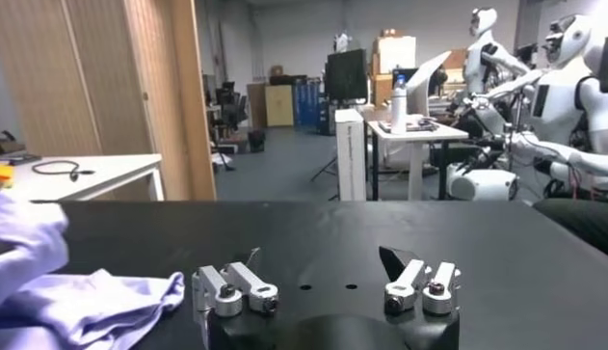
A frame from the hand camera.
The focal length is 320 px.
### From the camera, how far is the point at column 178, row 42? [centimetres] Round it. Just the number.
233

### Please tell me the depth of the point at column 334, row 210 as seen from the camera. [centimetres] Round it. Just the number.
63

### i need the depth for the point at column 494, row 69
[centimetres] Round it. Just the number.
250

### is the point at column 435, row 43 behind the point at column 520, row 236 depth-wise
Yes or no?
yes

